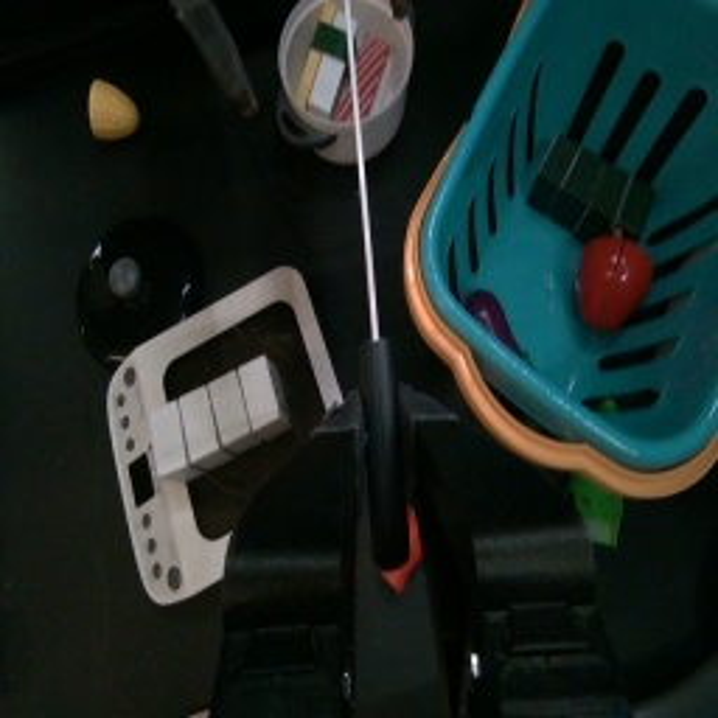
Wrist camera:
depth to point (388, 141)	41.4 cm
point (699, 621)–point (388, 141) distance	38.2 cm
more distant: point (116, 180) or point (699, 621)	point (116, 180)
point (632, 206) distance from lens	35.7 cm
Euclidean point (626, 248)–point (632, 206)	4.8 cm
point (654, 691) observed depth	30.9 cm
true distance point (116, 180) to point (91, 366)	14.9 cm
